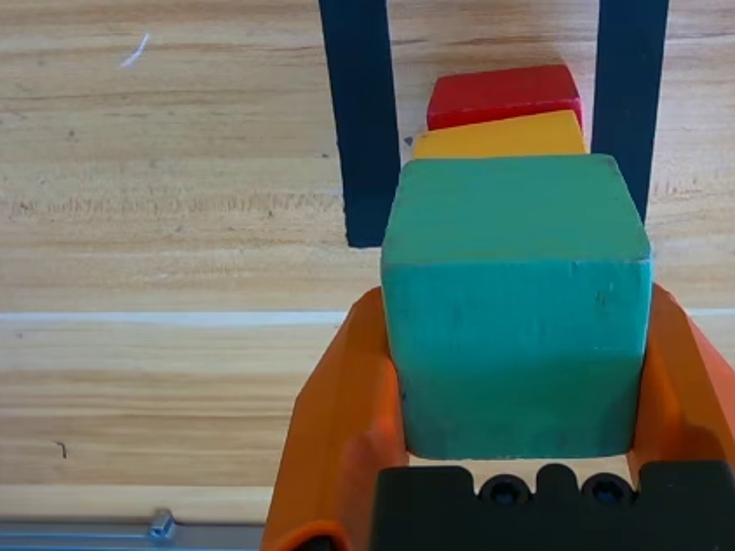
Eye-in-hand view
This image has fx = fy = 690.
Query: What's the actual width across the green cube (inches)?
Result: About 1.6 inches.
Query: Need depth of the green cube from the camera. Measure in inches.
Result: About 4.2 inches.
